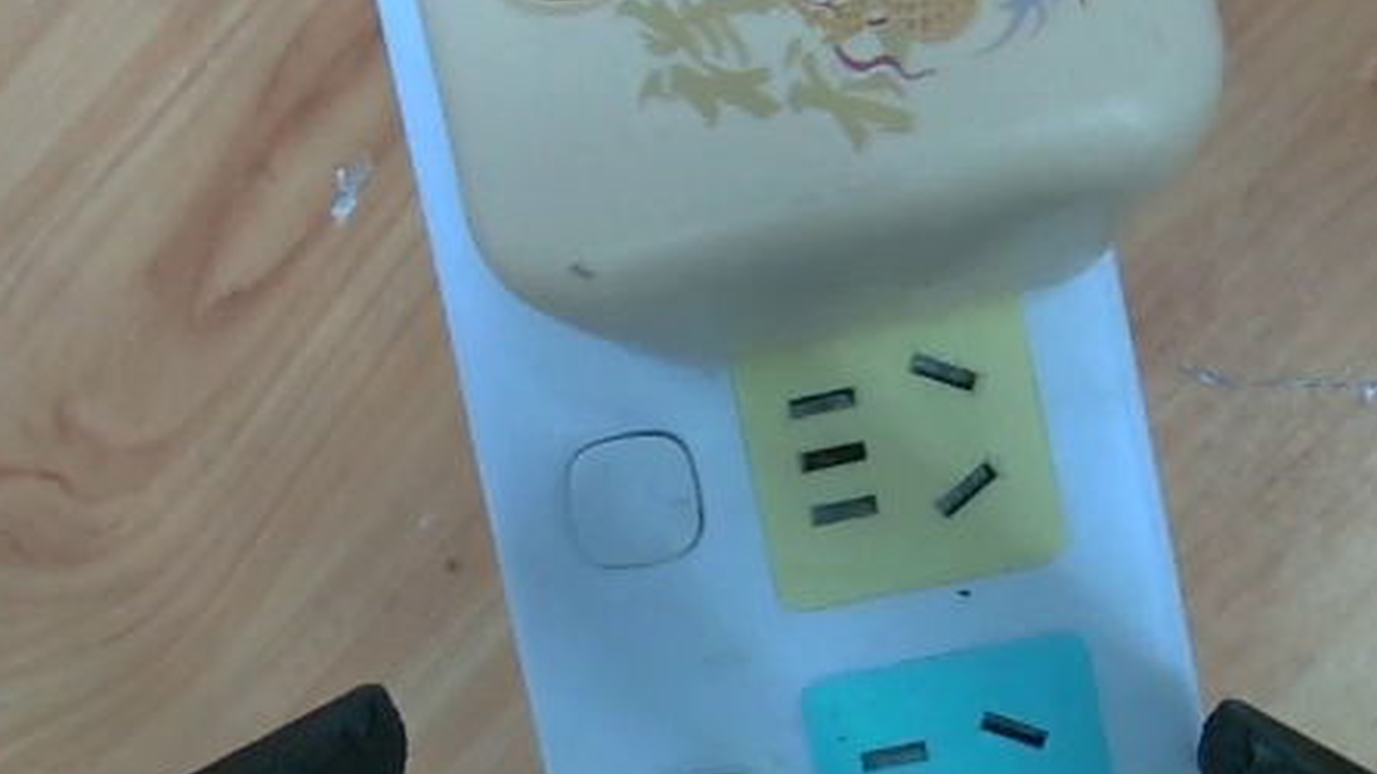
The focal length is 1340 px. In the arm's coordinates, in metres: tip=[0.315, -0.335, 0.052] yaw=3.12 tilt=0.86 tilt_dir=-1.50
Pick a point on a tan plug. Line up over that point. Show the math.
Tan plug: pixel (827, 29)
Spot straight below the gripper: (801, 709)
Gap right in the picture ≈ 0.008 m
Gap up in the picture ≈ 0.056 m
Picture right, in the arm's axes = (cos(yaw), sin(yaw)) = (cos(3.12), sin(3.12)) = (-1.000, 0.022)
Picture up, in the arm's axes = (-sin(yaw), cos(yaw)) = (-0.022, -1.000)
Move = gap right × picture right + gap up × picture up = 0.008 × (-1.000, 0.022) + 0.056 × (-0.022, -1.000) = (-0.009, -0.056) m
Target = tip + move = (0.315, -0.335) + (-0.009, -0.056) = (0.306, -0.391) m
Length of the move = √((-0.009)² + (-0.056)²) = 0.057 m
Lined up to begin with (within 0.02 m)? 0.057 ≥ 0.02, so no
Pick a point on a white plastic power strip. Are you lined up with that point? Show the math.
White plastic power strip: pixel (673, 664)
Spot straight below the gripper: (801, 709)
Gap right in the picture ≈ -0.015 m
Gap up in the picture ≈ 0.005 m
Picture right, in the arm's axes = (cos(yaw), sin(yaw)) = (cos(3.12), sin(3.12)) = (-1.000, 0.022)
Picture up, in the arm's axes = (-sin(yaw), cos(yaw)) = (-0.022, -1.000)
Move = gap right × picture right + gap up × picture up = -0.015 × (-1.000, 0.022) + 0.005 × (-0.022, -1.000) = (0.015, -0.005) m
Target = tip + move = (0.315, -0.335) + (0.015, -0.005) = (0.330, -0.340) m
Length of the move = √(0.015² + (-0.005)²) = 0.016 m
Lined up (within 0.02 m)? 0.016 < 0.02, so yes
